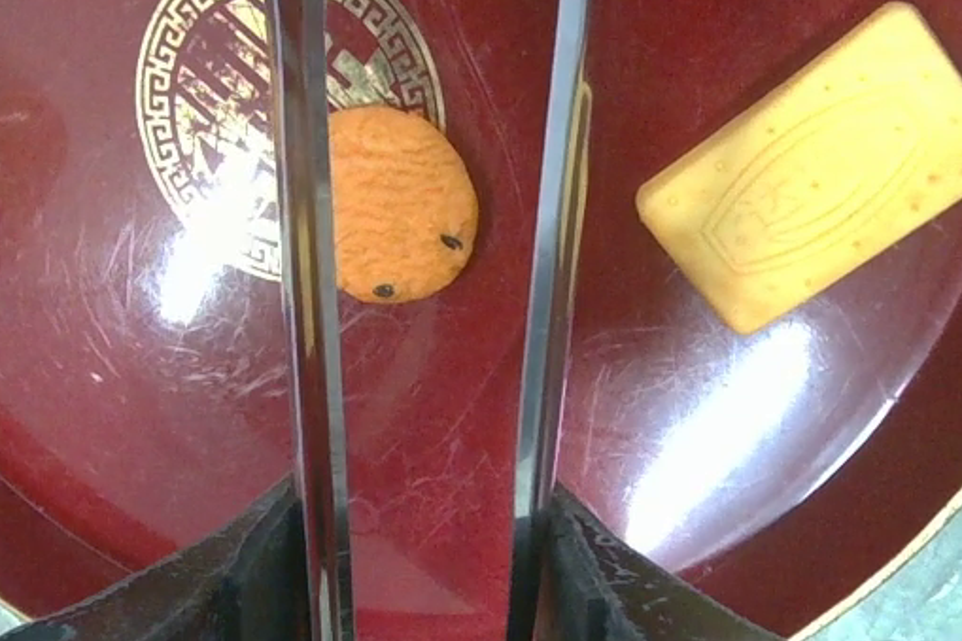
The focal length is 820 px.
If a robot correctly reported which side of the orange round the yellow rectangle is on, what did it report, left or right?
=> right
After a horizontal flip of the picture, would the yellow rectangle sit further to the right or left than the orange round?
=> left
